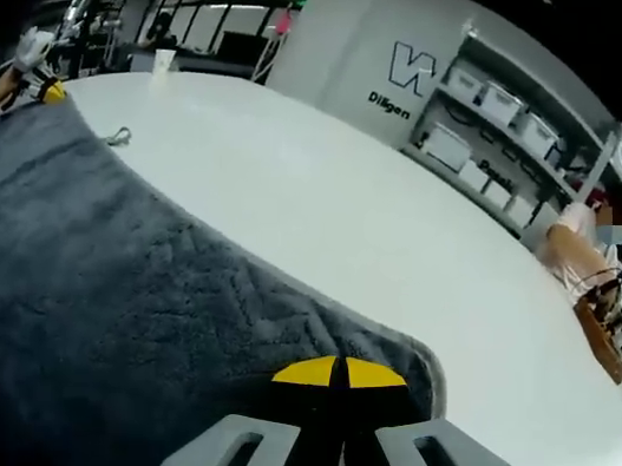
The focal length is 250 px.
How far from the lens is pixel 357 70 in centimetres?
219.9

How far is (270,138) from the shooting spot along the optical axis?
14.39 inches

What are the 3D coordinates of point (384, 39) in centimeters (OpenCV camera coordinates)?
(69.6, -202.7, 193.4)

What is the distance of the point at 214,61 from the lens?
1882 millimetres

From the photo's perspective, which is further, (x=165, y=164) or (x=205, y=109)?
(x=205, y=109)

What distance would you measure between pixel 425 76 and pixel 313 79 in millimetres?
1145

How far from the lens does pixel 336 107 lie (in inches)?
97.24

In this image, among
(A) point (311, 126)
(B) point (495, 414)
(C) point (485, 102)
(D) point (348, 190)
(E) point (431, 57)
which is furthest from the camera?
(E) point (431, 57)

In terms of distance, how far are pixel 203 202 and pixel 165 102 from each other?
33.6 cm

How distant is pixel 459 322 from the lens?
0.600ft

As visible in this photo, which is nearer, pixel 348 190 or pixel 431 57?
pixel 348 190

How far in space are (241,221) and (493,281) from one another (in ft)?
1.125

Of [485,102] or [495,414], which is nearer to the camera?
[495,414]

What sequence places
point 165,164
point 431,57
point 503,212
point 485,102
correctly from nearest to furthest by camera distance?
point 165,164
point 485,102
point 503,212
point 431,57

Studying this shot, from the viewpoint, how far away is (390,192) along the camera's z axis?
1.236ft

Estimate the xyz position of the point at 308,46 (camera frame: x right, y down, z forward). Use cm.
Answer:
(-7.3, -198.3, 211.5)

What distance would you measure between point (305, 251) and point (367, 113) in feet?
8.479

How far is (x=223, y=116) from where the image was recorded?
38.1 cm

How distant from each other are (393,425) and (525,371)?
234 mm

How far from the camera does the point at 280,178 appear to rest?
26.4 cm

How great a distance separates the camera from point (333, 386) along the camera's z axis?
8.2cm

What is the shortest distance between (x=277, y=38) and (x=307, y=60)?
461 millimetres

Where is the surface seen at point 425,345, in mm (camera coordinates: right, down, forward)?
(79, 78, 148)
